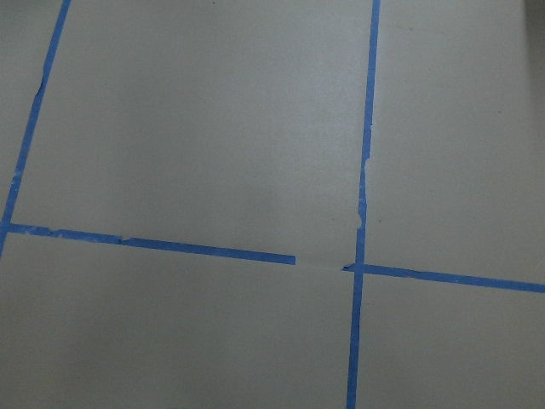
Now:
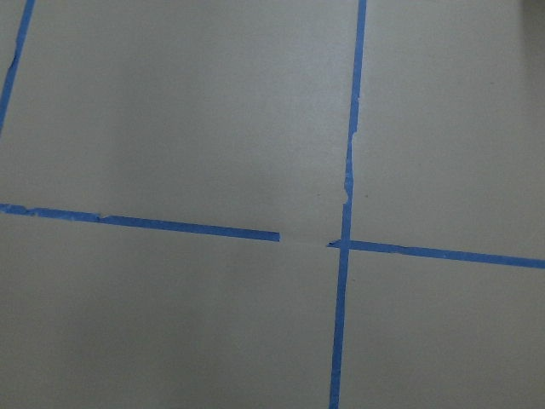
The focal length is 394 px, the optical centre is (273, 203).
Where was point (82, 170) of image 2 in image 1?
[104, 194]
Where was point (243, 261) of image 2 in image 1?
[260, 283]
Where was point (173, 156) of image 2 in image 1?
[192, 180]
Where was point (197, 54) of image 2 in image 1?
[217, 82]
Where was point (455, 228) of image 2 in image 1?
[466, 253]
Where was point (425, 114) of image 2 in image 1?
[435, 142]
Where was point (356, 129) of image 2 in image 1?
[369, 156]
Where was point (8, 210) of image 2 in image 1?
[32, 231]
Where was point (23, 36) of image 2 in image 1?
[50, 64]
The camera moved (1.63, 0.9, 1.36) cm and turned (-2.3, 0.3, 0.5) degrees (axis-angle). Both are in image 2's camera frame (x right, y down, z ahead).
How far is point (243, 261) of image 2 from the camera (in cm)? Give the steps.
Match in image 1: (260, 283)
Lens distortion: small
Corrected for the turn = (260, 283) rotated by (2.3, -0.3, -0.5) degrees = (259, 267)
Shift in x = 259 - 243 = 16 px
Pixels from centre = 259 - 273 = -14 px
Depth = (focal length * move right - pixels from centre * move ahead) / shift = (394 * 1.63 - (-14) * 1.36) / 16 = (642.22 - (-19.04)) / 16 = 661.26 / 16 = 41.3 cm
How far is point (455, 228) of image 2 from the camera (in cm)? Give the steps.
Match in image 1: (466, 253)
Lens distortion: small
Corrected for the turn = (466, 253) rotated by (2.3, -0.3, -0.5) degrees = (463, 235)
Shift in x = 463 - 455 = 8 px, too small to triangulate
Depth by eye ~ 44.3 cm
